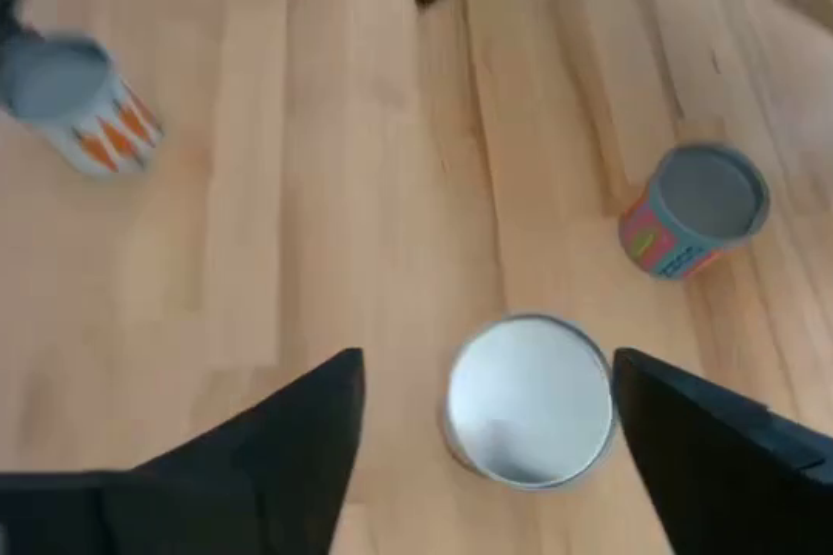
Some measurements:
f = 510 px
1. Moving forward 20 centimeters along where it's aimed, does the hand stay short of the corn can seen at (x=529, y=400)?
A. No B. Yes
A
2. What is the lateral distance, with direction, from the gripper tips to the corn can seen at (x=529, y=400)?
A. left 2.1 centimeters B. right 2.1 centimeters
B
